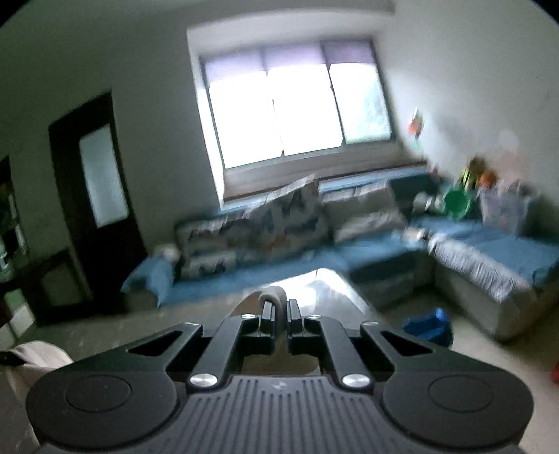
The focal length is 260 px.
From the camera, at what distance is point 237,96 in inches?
96.50

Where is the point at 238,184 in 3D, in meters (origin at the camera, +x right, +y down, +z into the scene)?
(-0.431, -0.581, 2.581)

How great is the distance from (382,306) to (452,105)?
1.724m

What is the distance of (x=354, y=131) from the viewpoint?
265.8 cm

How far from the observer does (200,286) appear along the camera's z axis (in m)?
1.572

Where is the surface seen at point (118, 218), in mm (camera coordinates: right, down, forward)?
(-1719, -246, 2361)

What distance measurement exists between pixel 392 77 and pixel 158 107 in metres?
2.388

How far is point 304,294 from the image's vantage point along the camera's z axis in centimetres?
61.1

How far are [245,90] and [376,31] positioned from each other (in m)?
1.686

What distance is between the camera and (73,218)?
197.2cm

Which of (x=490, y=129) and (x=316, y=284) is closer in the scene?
(x=316, y=284)

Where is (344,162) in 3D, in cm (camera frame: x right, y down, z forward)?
(67.9, -84.0, 261.4)

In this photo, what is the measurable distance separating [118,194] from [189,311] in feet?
7.385

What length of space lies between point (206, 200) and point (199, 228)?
286 millimetres

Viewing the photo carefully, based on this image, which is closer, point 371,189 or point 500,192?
point 500,192

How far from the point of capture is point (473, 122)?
1.425 metres

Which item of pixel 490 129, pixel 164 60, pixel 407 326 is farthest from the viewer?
pixel 164 60

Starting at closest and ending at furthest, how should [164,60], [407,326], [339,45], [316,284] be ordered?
[316,284] → [407,326] → [164,60] → [339,45]

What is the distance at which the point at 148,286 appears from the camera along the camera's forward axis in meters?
1.313

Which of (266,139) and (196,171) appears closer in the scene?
(196,171)

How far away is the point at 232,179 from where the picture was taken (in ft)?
8.410

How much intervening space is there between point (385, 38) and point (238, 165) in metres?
2.211

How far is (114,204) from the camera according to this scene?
227.4 centimetres
